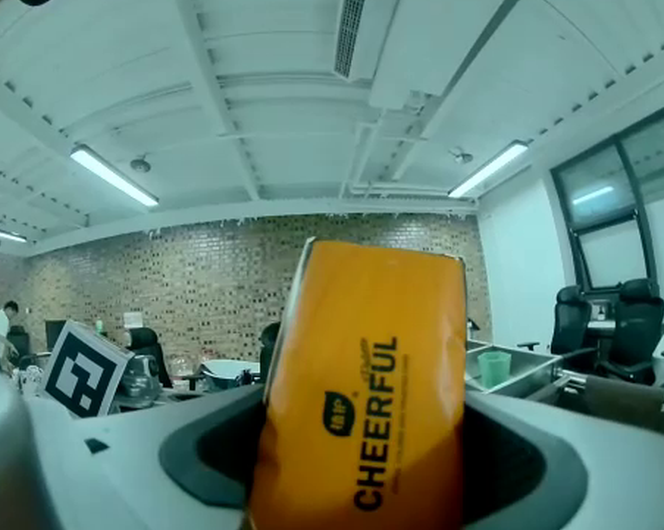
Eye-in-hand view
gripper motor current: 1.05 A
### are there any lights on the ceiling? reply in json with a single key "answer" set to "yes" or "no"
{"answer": "yes"}

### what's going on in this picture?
an orange package with dark lettering stands up close in front of the camera, in an office with a brick-patterned wall, black chairs and strip lights on a white ceiling.

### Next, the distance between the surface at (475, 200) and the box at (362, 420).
12.7 feet

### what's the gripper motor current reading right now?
1.05 A

